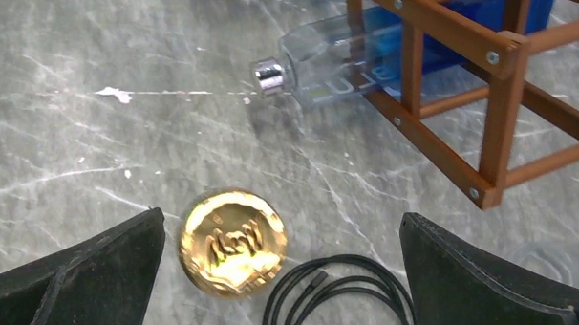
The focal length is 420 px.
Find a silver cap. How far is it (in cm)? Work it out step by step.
Position in the image: (267, 70)
Opposite edges: (265, 59), (271, 94)
Apparent span = sqrt((271 - 265)^2 + (94 - 59)^2) = 36 px
Physical span ≈ 3.1 cm
Distance = focal length * physical span / apparent span = 420 * 3.1 / 36 = 36.2 cm
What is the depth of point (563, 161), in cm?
31.5
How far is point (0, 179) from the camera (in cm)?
39.3
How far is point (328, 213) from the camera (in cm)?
44.1
